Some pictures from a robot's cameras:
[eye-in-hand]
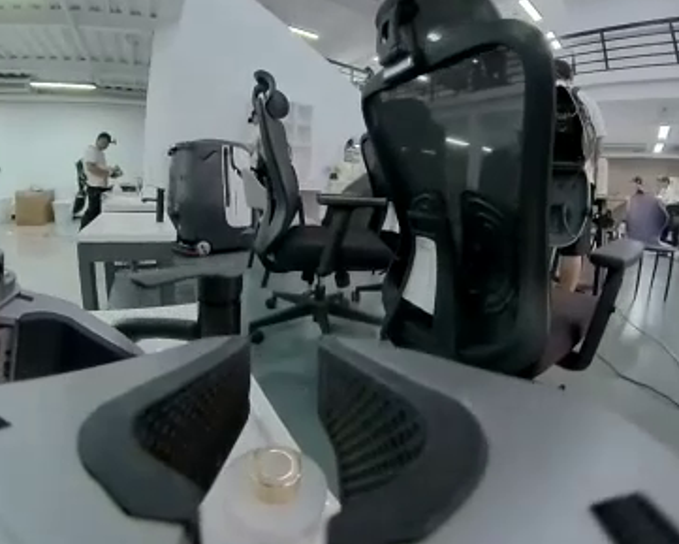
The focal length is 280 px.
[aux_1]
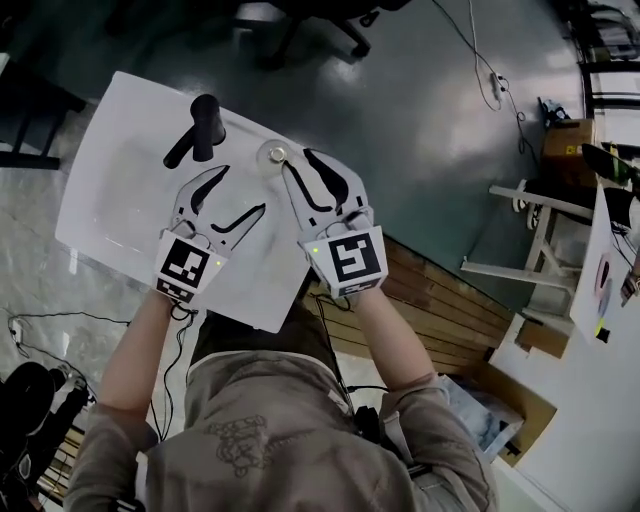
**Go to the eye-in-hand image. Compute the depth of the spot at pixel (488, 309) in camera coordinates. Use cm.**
59 cm

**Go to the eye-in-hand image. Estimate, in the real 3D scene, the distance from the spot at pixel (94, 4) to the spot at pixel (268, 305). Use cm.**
355 cm

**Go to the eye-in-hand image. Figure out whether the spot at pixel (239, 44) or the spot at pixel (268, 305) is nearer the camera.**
the spot at pixel (268, 305)

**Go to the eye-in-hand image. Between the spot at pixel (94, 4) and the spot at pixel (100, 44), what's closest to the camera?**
the spot at pixel (94, 4)

